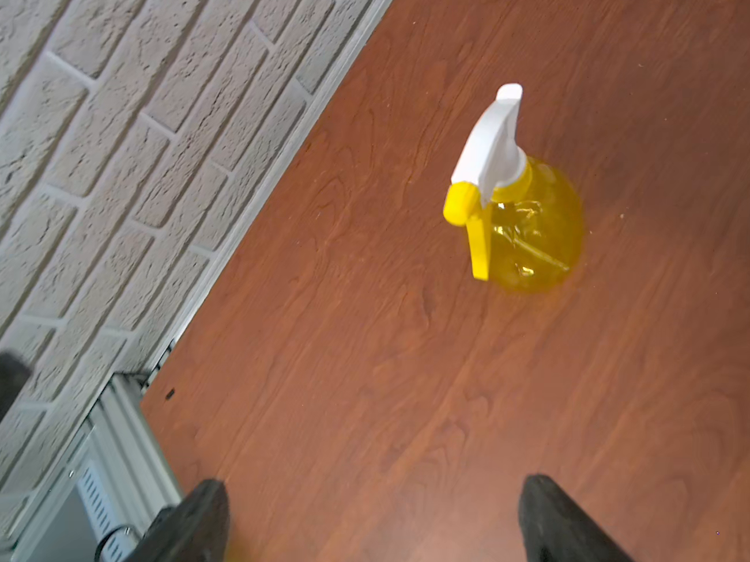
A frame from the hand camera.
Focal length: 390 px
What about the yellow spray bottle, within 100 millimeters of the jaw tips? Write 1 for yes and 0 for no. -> 0
